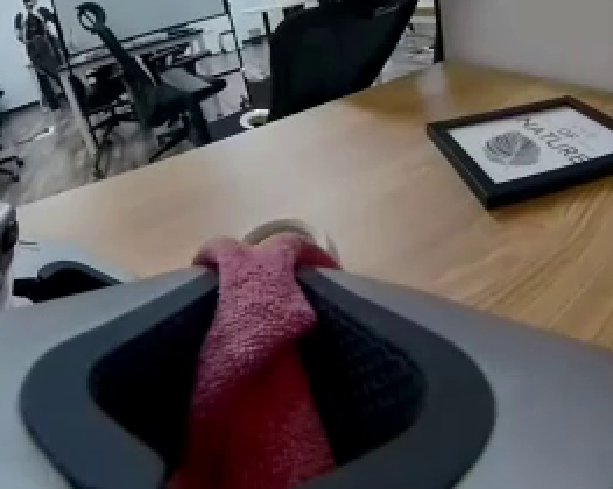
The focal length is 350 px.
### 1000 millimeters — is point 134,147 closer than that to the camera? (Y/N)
N

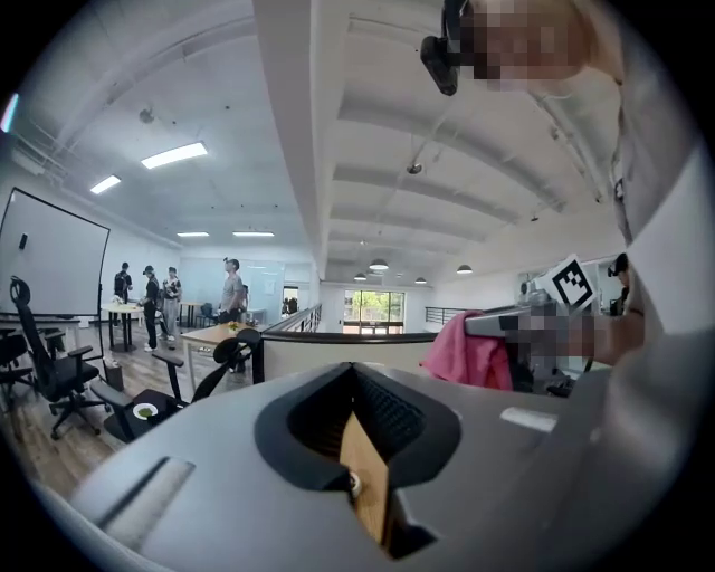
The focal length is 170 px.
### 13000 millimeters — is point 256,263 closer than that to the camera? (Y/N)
Y

